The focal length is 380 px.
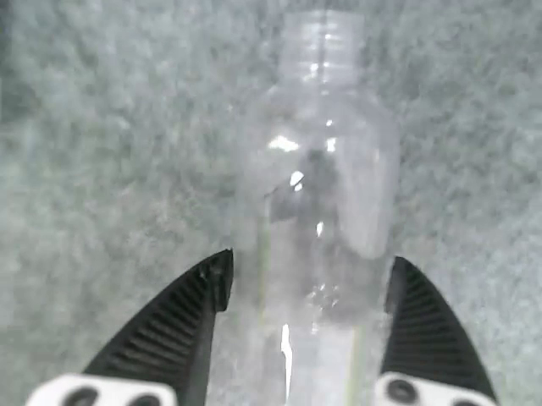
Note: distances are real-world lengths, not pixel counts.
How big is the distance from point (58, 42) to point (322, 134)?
0.079 metres

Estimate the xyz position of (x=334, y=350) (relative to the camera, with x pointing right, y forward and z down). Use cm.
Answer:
(2.1, 14.2, 5.5)

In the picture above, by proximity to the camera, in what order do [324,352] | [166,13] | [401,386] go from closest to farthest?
[401,386]
[166,13]
[324,352]

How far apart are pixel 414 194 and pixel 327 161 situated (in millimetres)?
36

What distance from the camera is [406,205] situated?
130 mm

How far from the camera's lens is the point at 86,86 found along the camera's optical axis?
0.370 feet

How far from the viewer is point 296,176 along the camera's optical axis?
11.6cm

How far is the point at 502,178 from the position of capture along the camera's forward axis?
12.7cm

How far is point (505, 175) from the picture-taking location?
0.127m

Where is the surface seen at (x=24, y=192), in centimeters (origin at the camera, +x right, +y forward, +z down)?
(-8.3, 12.5, -0.4)

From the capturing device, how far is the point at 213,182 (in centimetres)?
12.5

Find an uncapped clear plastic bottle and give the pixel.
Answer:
(314, 169)

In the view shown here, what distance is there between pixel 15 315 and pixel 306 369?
11.2cm

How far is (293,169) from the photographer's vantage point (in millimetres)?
115

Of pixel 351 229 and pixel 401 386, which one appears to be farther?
pixel 351 229

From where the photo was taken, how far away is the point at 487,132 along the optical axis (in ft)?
0.396

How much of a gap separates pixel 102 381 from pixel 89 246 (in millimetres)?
69
